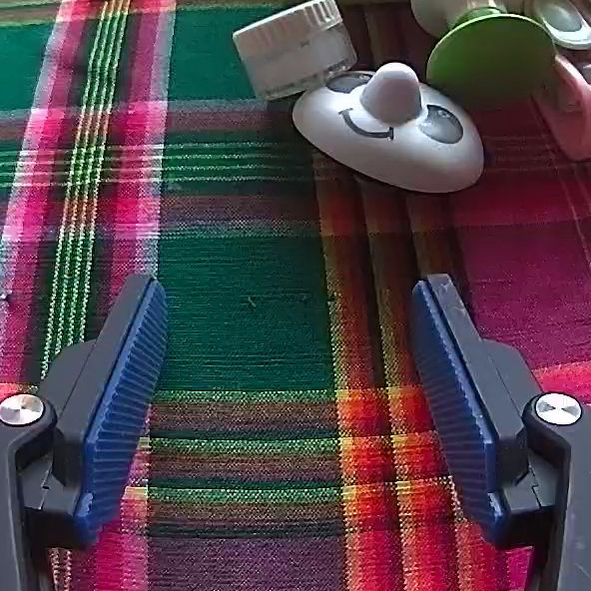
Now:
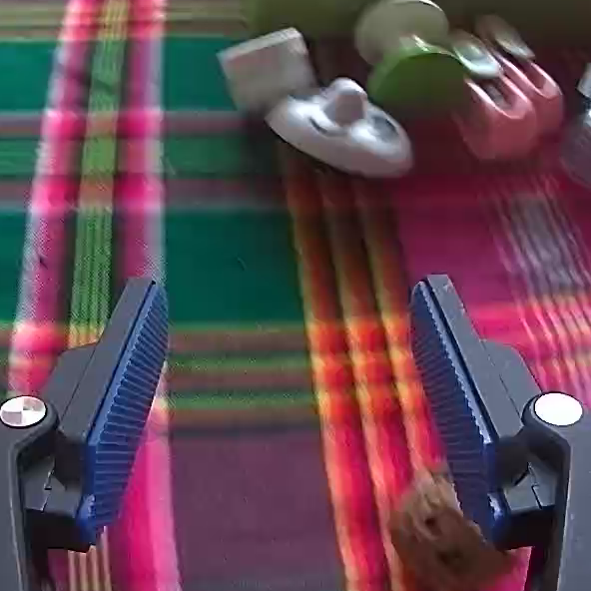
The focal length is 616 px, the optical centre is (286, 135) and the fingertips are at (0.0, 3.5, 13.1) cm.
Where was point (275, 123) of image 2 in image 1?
[301, 121]
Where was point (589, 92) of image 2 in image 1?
out of view
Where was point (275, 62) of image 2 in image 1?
[303, 38]
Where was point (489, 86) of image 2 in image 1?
[582, 60]
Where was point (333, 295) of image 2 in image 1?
[373, 353]
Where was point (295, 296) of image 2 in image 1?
[323, 352]
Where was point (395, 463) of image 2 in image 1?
[436, 577]
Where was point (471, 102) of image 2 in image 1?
[560, 82]
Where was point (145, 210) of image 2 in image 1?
[137, 234]
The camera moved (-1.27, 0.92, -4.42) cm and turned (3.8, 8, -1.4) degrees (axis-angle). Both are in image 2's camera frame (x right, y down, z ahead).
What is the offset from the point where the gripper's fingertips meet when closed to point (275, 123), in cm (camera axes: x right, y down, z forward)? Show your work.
Match in image 1: (301, 121)
Lens distortion: small
Corrected for the turn = (301, 121) rotated by (-3.8, -8, 1.4) degrees = (214, 161)
Shift in x = 214 - 275 = -61 px
Pixels from centre = 214 - 286 = -72 px
Depth = (focal length * move right - pixels from centre * move ahead) / shift = (616 * (-1.27) - (-72) * (-4.42)) / (-61) = (-782.32 - 318.24) / (-61) = -1100.56 / (-61) = 18.0 cm
Right of the camera = (x - centre x) * depth / focal length = (275 - 286) * 18.0 / 616 = -0.3 cm
Down from the camera = (y - centre y) * depth / focal length = (123 - 135) * 18.0 / 616 = -0.4 cm
Offset = (right, down, depth) - fingertips = (-0.3, -0.4, 18.0) - (0.0, 3.5, 13.1) = (-0.3, -3.9, 4.9) cm
Between the fingers? no
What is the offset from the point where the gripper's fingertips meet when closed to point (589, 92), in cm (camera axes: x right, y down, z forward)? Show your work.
Match in image 1: out of view, so can't triangulate
Depth by eye ≈ 20.4 cm
Right of the camera ≈ 11.0 cm
Down from the camera ≈ -1.6 cm
Offset = (right, down, depth) - fingertips = (11.0, -1.6, 20.4) - (0.0, 3.5, 13.1) = (11.0, -5.1, 7.3) cm
Between the fingers? no
